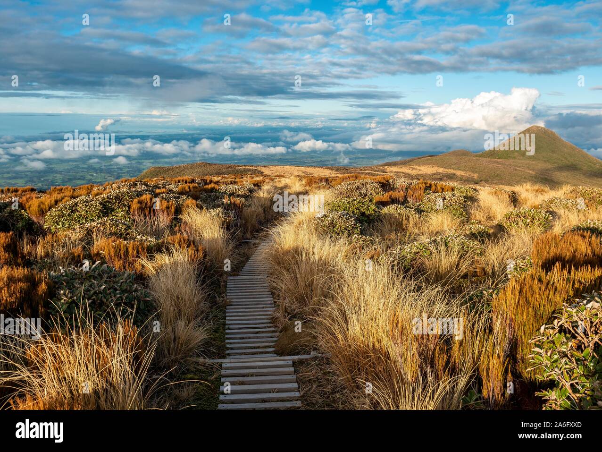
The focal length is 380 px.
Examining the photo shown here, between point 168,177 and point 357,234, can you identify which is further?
point 168,177

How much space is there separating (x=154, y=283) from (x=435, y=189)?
14974mm

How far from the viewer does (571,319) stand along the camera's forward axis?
3.15 meters

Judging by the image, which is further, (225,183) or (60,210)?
(225,183)

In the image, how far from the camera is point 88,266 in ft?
16.9

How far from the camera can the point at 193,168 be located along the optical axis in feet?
148

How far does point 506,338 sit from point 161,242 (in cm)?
639

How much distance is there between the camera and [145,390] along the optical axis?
146 inches

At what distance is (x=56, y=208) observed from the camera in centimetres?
1025

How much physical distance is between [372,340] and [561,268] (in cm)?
282

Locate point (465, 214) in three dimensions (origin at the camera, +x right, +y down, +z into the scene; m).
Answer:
(5.66, -0.41, 13.11)

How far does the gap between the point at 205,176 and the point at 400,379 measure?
31.4m

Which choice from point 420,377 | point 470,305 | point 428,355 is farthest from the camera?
point 470,305

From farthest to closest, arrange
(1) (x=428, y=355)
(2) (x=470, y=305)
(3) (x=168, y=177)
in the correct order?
(3) (x=168, y=177), (2) (x=470, y=305), (1) (x=428, y=355)

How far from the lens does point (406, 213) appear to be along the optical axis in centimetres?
1197

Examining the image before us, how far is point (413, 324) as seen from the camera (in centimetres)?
409

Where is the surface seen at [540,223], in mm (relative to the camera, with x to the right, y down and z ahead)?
(6486, -77, 10308)

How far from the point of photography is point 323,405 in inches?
148

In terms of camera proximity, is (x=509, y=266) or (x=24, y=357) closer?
(x=24, y=357)

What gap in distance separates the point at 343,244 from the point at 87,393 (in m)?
5.85

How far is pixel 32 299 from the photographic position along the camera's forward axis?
421 cm

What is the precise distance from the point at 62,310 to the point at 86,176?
77.1 meters
